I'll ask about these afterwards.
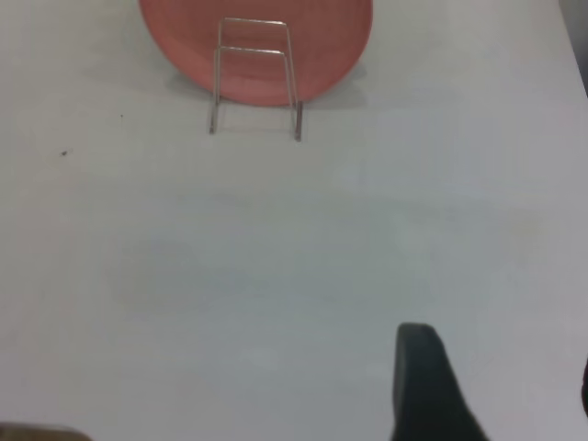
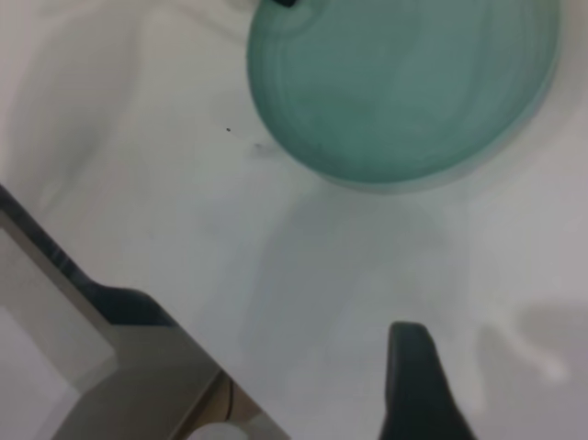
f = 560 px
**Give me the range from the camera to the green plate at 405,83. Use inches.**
14.6 inches

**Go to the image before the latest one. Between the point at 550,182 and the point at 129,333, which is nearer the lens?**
The point at 129,333

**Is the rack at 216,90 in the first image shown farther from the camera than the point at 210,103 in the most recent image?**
Yes

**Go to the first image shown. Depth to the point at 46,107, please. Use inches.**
22.2 inches

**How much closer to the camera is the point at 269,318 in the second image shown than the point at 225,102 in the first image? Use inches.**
7.6 inches

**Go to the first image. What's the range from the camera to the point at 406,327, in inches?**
17.4 inches

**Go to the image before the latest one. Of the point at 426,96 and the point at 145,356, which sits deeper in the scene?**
The point at 426,96

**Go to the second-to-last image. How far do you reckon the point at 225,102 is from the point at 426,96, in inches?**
8.2 inches

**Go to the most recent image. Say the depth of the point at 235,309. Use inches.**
15.4 inches

